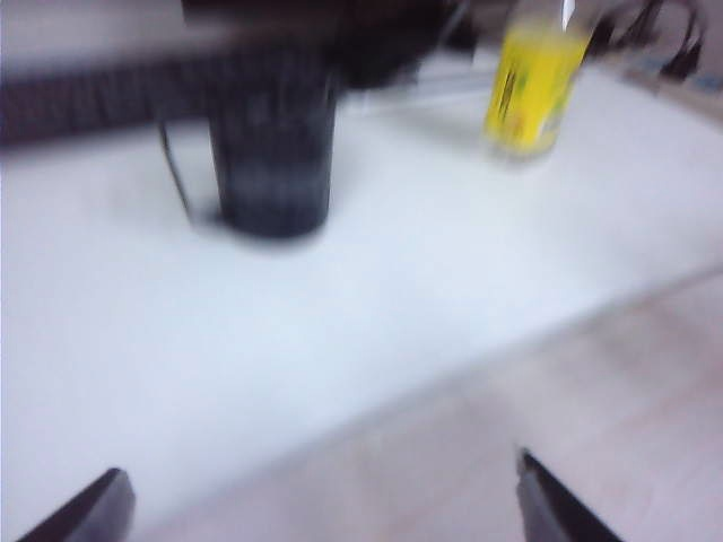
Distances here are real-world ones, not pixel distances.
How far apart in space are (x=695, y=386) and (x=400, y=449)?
0.175 metres

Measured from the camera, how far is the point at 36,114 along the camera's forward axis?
1.314 feet

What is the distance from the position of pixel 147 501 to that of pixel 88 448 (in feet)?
0.127

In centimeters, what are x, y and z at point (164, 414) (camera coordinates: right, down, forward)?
(-9.7, 6.7, 24.2)

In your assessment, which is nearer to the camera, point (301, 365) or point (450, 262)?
point (301, 365)

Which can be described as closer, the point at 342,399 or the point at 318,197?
the point at 342,399

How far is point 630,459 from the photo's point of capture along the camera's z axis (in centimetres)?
25.1

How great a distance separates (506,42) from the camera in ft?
1.317

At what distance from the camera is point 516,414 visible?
10.36 inches

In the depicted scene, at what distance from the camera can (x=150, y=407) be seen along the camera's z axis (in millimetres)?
244

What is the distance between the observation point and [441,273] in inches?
13.30

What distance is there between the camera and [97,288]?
0.979ft

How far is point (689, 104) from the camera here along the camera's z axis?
27.54 inches

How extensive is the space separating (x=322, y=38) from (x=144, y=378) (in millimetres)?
463

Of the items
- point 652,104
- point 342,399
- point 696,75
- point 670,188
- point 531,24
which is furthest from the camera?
point 696,75

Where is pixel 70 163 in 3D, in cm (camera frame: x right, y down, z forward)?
(-22.9, -8.3, 39.4)

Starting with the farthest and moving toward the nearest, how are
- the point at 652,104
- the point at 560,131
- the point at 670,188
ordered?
the point at 652,104 → the point at 560,131 → the point at 670,188

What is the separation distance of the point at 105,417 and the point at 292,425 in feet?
0.280

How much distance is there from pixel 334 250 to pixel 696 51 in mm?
690

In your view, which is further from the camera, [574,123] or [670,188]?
[574,123]

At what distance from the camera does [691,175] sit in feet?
1.545

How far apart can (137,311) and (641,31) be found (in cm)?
86.0

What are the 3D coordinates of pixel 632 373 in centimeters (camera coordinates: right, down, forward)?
(14.7, 5.7, 29.1)
